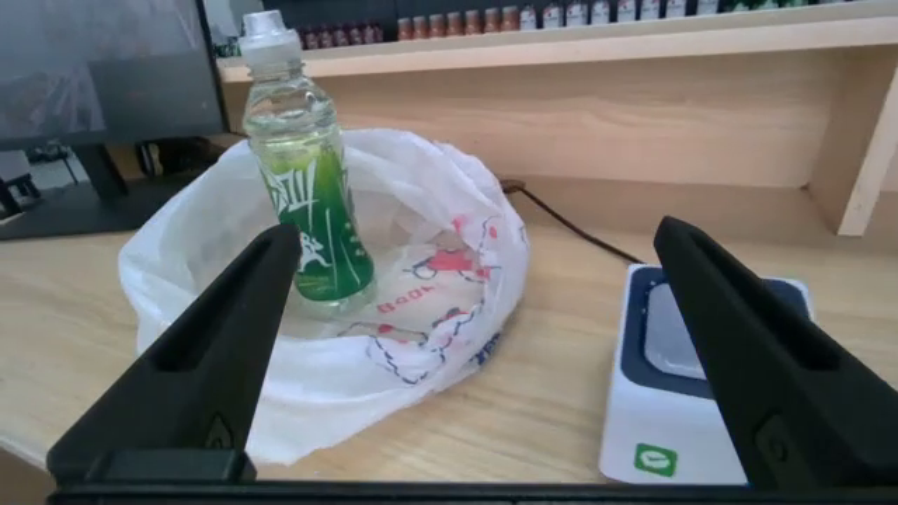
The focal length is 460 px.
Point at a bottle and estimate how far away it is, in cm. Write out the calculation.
Position in the image: (291, 126)
Endpoints: (263, 174), (343, 148)
Span in pixels = sqrt((343 - 263)^2 + (174 - 148)^2) = 84 px
Physical span ≈ 6.3 cm
Distance from the camera = focal length * physical span / span in pixels = 460 * 6.3 / 84 = 34.5 cm
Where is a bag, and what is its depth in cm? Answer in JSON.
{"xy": [359, 364], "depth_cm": 30.8}
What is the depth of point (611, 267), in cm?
41.7
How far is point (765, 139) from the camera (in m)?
0.491
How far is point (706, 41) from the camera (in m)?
0.384
